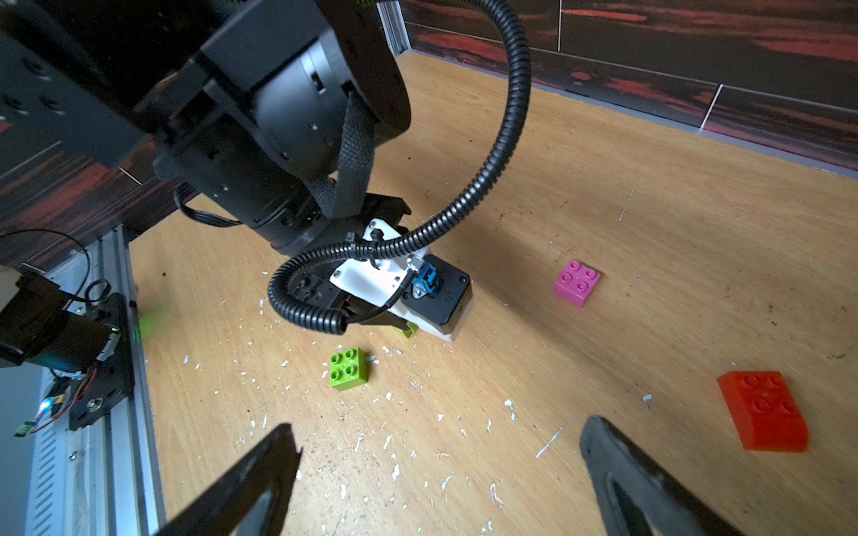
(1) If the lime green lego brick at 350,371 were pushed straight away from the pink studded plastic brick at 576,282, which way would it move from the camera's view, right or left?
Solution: Left
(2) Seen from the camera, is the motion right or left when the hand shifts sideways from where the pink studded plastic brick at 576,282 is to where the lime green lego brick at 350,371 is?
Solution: Left
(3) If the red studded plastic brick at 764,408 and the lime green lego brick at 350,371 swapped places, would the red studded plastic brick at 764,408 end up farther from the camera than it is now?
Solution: Yes
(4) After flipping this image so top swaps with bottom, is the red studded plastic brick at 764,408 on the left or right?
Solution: Right
